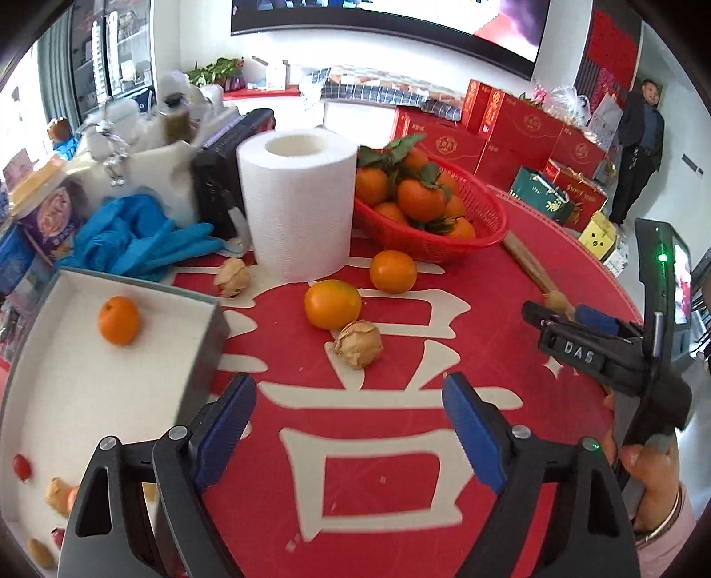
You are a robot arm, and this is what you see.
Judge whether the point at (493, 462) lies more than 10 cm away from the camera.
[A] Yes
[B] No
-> [B] No
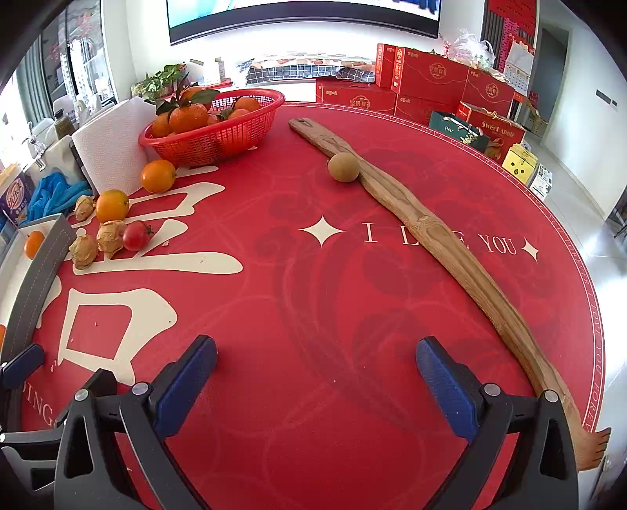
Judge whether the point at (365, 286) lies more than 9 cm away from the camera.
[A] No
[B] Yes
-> [B] Yes
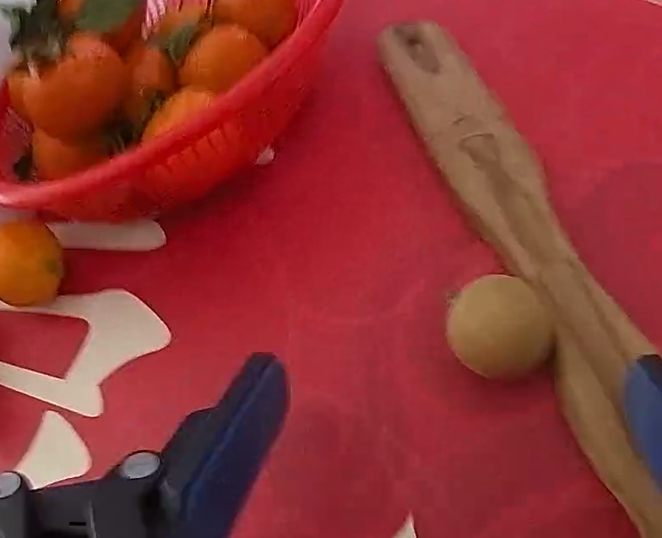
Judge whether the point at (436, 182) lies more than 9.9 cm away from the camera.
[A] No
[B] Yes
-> [B] Yes
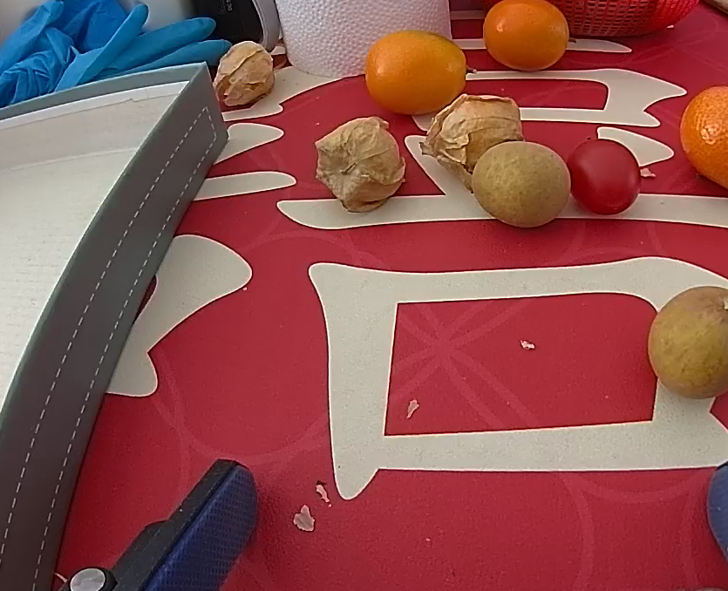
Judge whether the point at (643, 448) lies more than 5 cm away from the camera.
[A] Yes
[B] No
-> [A] Yes
